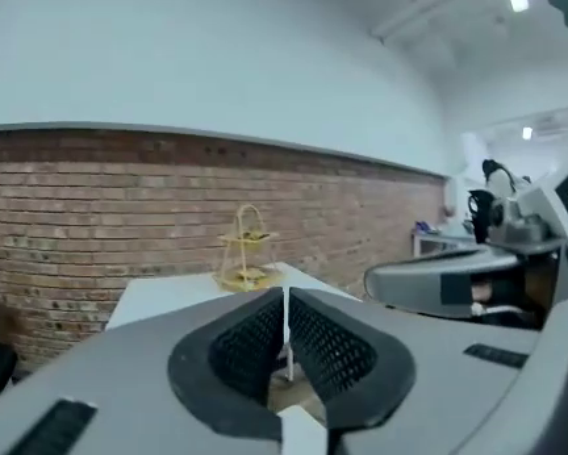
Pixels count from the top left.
**Check: the table at (175, 300) nearer than 90 cm to camera?**
yes

**please estimate depth for the spot at pixel (463, 186)**
By my estimate, the spot at pixel (463, 186) is 230 cm from the camera.

**distance from camera to the spot at pixel (339, 86)?**
The depth of the spot at pixel (339, 86) is 111 cm.

